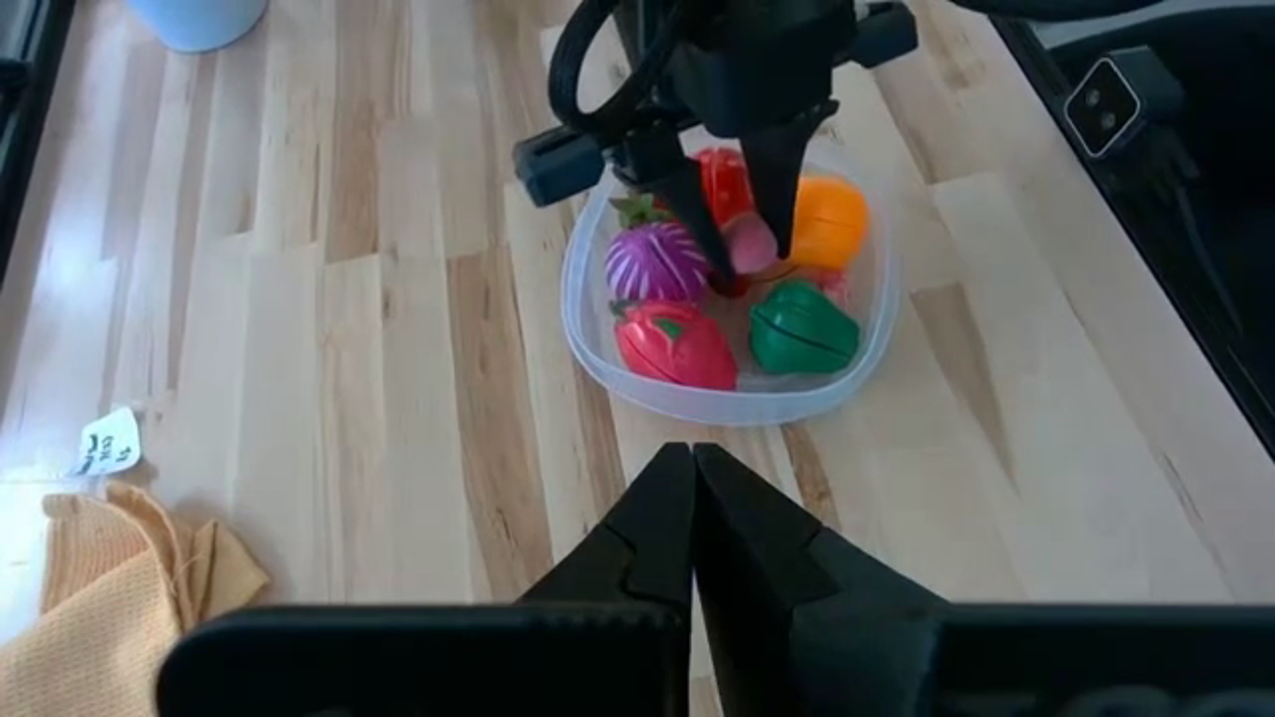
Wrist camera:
[request] Confirm or deny: the red tomato near (670,339) is wider than 0.09 metres.
1: No 2: Yes
[reply] 1
[request] camera to the yellow-tan cloth near (148,576) distance pls
1: 0.34 metres 2: 0.73 metres 3: 1.55 metres 4: 3.31 metres
[reply] 1
[request] Give an estimate of the distance between the red tomato near (670,339) and the container near (777,399).
1: 0.11 metres 2: 0.04 metres 3: 0.06 metres 4: 0.21 metres
[reply] 3
[request] wondering how long the red tomato near (670,339) is
1: 0.06 metres 2: 0.29 metres 3: 0.13 metres
[reply] 1
[request] Looking at this photo, what's the depth of the red tomato near (670,339)?
1: 0.53 metres 2: 0.33 metres 3: 0.21 metres
[reply] 2
